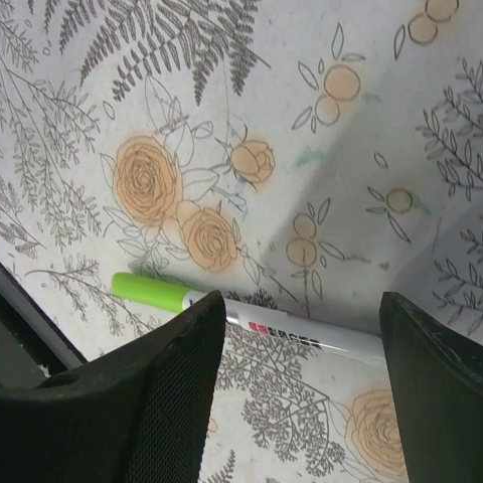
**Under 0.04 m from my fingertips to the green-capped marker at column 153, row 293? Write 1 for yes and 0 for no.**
0

